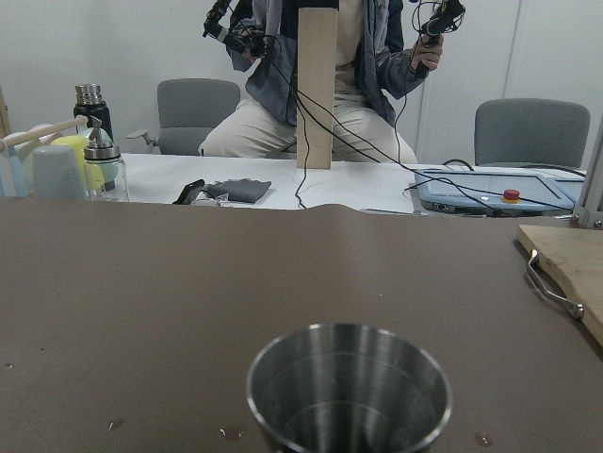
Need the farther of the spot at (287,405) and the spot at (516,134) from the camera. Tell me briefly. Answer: the spot at (516,134)
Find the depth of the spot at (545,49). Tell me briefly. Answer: 2.13 metres, roughly.
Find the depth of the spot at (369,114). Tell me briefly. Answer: 1.49 metres from the camera.
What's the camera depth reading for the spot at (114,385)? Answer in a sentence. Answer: The camera is 0.30 metres from the spot at (114,385).
